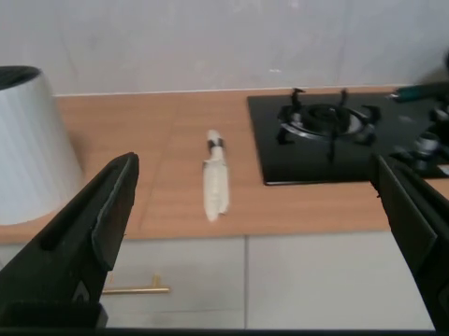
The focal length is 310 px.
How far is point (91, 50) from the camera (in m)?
0.854
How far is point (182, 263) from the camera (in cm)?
49.6
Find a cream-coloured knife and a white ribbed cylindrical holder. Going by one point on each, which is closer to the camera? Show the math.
Cream-coloured knife: pixel (216, 185), depth ≈ 50.0 cm
White ribbed cylindrical holder: pixel (0, 130), depth ≈ 37.9 cm
Comparison: 37.9 < 50.0
Answer: white ribbed cylindrical holder
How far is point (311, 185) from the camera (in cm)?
51.4
